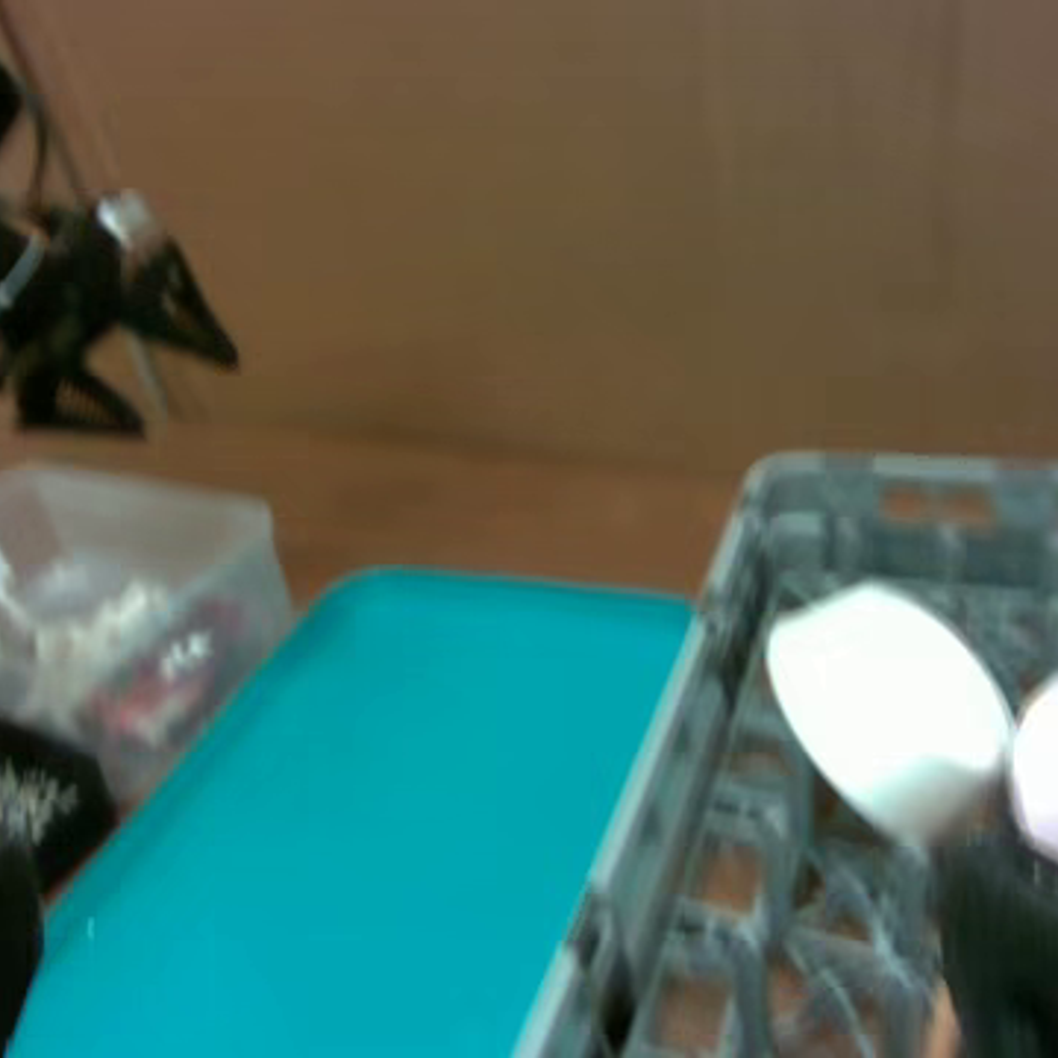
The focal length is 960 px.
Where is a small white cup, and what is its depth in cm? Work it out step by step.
Position in the image: (891, 700)
Opposite edges: (808, 606), (974, 804)
Span in the image = √((974 - 808)² + (804 - 606)²) = 258 px
Real span ≈ 10.8 cm
Depth = focal length × real span / span in the image = 960 × 10.8 / 258 = 40.2 cm
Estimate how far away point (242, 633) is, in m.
0.69
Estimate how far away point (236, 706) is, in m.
0.64
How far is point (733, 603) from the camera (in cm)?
52.2
